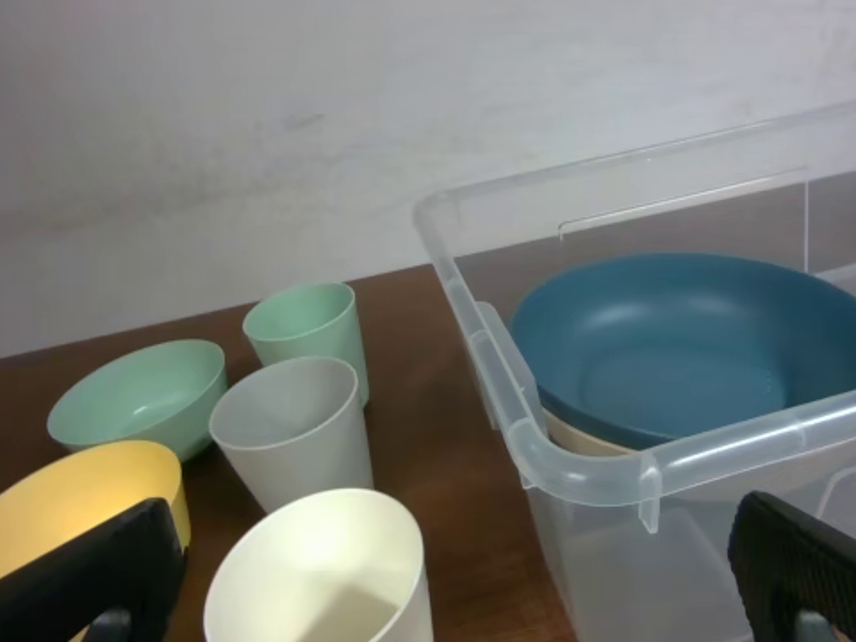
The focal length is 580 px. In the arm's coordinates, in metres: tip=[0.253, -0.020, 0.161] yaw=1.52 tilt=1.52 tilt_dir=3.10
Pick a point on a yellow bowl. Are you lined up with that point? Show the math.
Yellow bowl: at (122, 473)
Spot straight below the gripper: below the picture
Error right in the picture ≈ -0.226 m
Error up in the picture ≈ 0.187 m
Picture right, in the arm's axes = (cos(yaw), sin(yaw)) = (cos(1.52), sin(1.52)) = (0.051, 0.999)
Picture up, in the arm's axes = (-sin(yaw), cos(yaw)) = (-0.999, 0.051)
Move = error right * picture right + error up * picture up = -0.226 * (0.051, 0.999) + 0.187 * (-0.999, 0.051) = (-0.198, -0.216) m
New position = tip + move = (0.253, -0.020) + (-0.198, -0.216) = (0.055, -0.236) m
Length of the move = sqrt((-0.198)^2 + (-0.216)^2) = 0.293 m
Lined up (within 0.02 m)? 0.293 >= 0.02, so no
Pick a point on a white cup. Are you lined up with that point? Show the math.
White cup: at (288, 418)
Spot straight below the gripper: below the picture
Error right in the picture ≈ -0.120 m
Error up in the picture ≈ 0.196 m
Picture right, in the arm's axes = (cos(yaw), sin(yaw)) = (cos(1.52), sin(1.52)) = (0.051, 0.999)
Picture up, in the arm's axes = (-sin(yaw), cos(yaw)) = (-0.999, 0.051)
Move = error right * picture right + error up * picture up = -0.120 * (0.051, 0.999) + 0.196 * (-0.999, 0.051) = (-0.202, -0.110) m
New position = tip + move = (0.253, -0.020) + (-0.202, -0.110) = (0.051, -0.130) m
Length of the move = sqrt((-0.202)^2 + (-0.110)^2) = 0.230 m
Lined up (within 0.02 m)? 0.230 >= 0.02, so no
